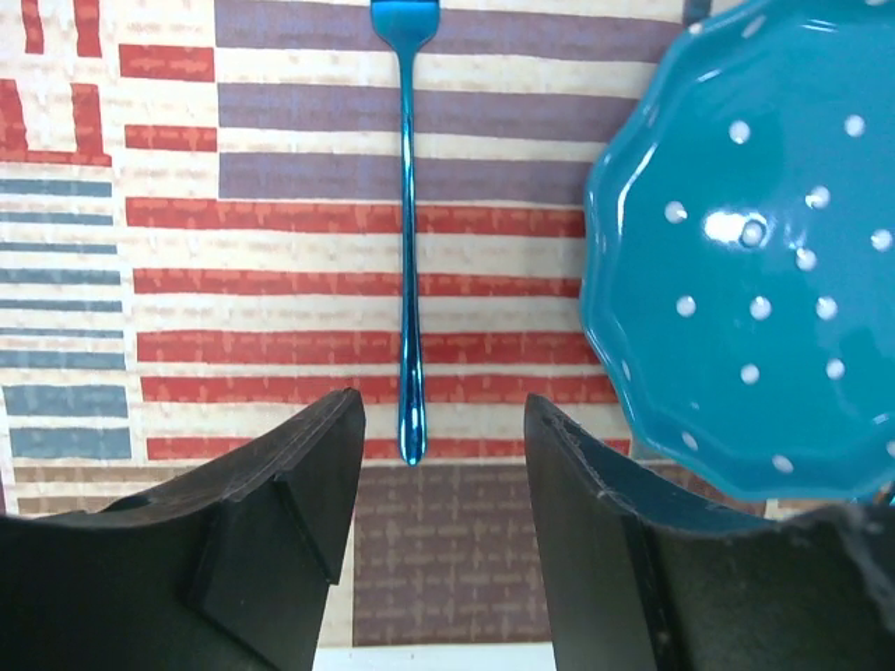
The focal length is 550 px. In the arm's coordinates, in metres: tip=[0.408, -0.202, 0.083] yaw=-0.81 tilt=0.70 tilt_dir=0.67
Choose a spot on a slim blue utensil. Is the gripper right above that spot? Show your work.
Slim blue utensil: at (406, 24)
Going straight down, the gripper lands at: (430, 348)
Gap right in the picture ~ -0.008 m
Gap up in the picture ~ 0.117 m
Picture right, in the arm's axes = (cos(yaw), sin(yaw)) = (cos(-0.81), sin(-0.81)) = (0.689, -0.724)
Picture up, in the arm's axes = (-sin(yaw), cos(yaw)) = (0.724, 0.689)
Move = gap right * picture right + gap up * picture up = -0.008 * (0.689, -0.724) + 0.117 * (0.724, 0.689) = (0.079, 0.086) m
Goal = tip + move = (0.408, -0.202) + (0.079, 0.086) = (0.487, -0.116) m
Distance to move = sqrt(0.079**2 + 0.086**2) = 0.117 m
Lined up (within 0.02 m)? 0.117 >= 0.02, so no
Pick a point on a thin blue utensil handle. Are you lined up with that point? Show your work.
Thin blue utensil handle: at (411, 404)
Going straight down, the gripper lands at: (430, 348)
Gap right in the picture ~ -0.007 m
Gap up in the picture ~ -0.024 m
Picture right, in the arm's axes = (cos(yaw), sin(yaw)) = (cos(-0.81), sin(-0.81)) = (0.689, -0.724)
Picture up, in the arm's axes = (-sin(yaw), cos(yaw)) = (0.724, 0.689)
Move = gap right * picture right + gap up * picture up = -0.007 * (0.689, -0.724) + (-0.024) * (0.724, 0.689) = (-0.022, -0.011) m
Goal = tip + move = (0.408, -0.202) + (-0.022, -0.011) = (0.386, -0.213) m
Distance to move = sqrt((-0.022)**2 + (-0.011)**2) = 0.025 m
Lined up (within 0.02 m)? 0.025 >= 0.02, so no
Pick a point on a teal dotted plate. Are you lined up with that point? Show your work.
Teal dotted plate: at (737, 290)
Going straight down, the gripper lands at: (430, 348)
Gap right in the picture ~ 0.120 m
Gap up in the picture ~ 0.024 m
Picture right, in the arm's axes = (cos(yaw), sin(yaw)) = (cos(-0.81), sin(-0.81)) = (0.689, -0.724)
Picture up, in the arm's axes = (-sin(yaw), cos(yaw)) = (0.724, 0.689)
Move = gap right * picture right + gap up * picture up = 0.120 * (0.689, -0.724) + 0.024 * (0.724, 0.689) = (0.100, -0.070) m
Goal = tip + move = (0.408, -0.202) + (0.100, -0.070) = (0.508, -0.272) m
Distance to move = sqrt(0.100**2 + (-0.070)**2) = 0.122 m
Lined up (within 0.02 m)? 0.122 >= 0.02, so no
